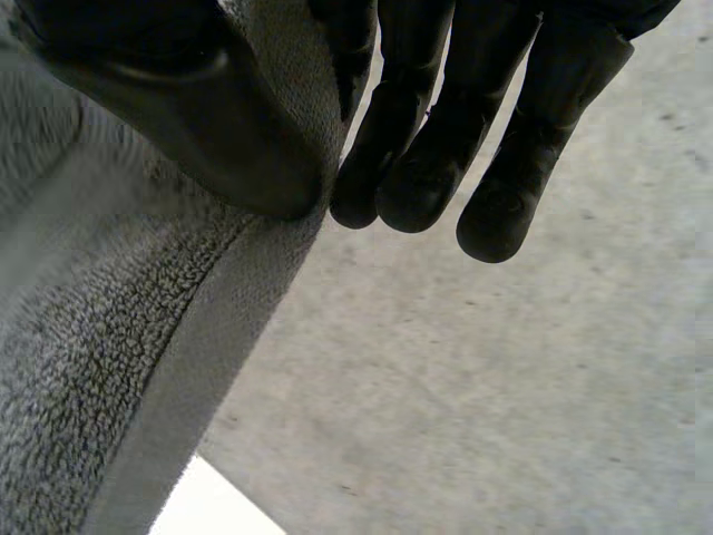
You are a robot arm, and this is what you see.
pixel (704,212) z distance from camera: 63 cm
3D distance between pixel (594,333) and pixel (280,456): 50 cm
distance between pixel (704,212) and pixel (625,101): 20 cm
pixel (280,456) depth from viewpoint: 68 cm
